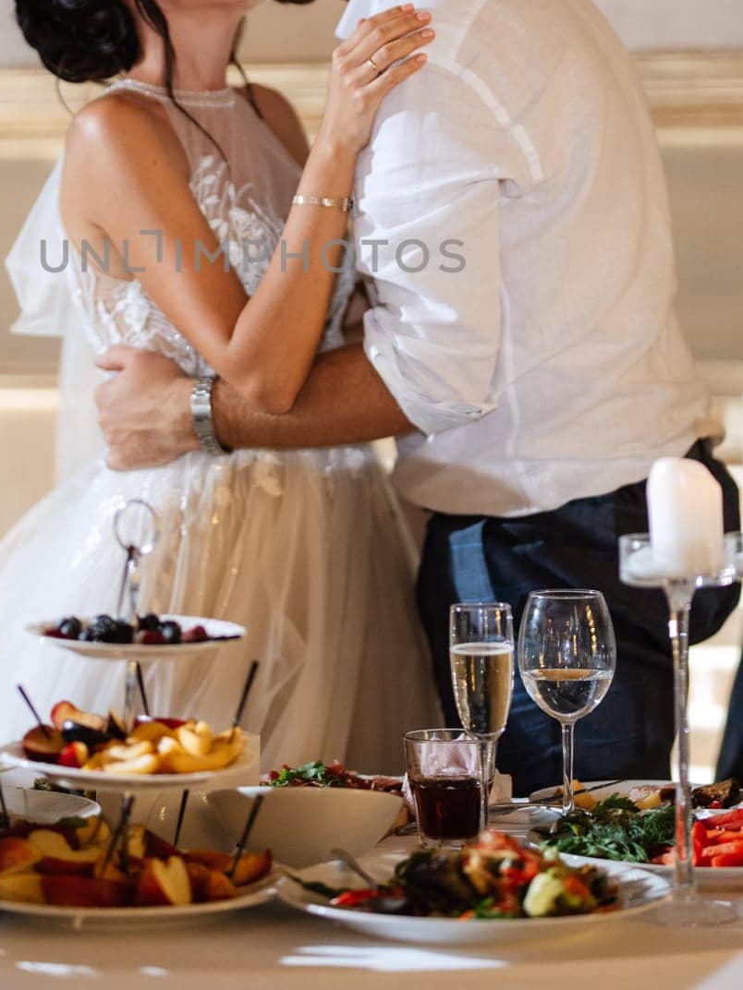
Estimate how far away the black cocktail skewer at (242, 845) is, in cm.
401.4
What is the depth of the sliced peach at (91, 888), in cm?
386.6
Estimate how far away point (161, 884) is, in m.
3.87
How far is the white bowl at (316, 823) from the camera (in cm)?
406.0
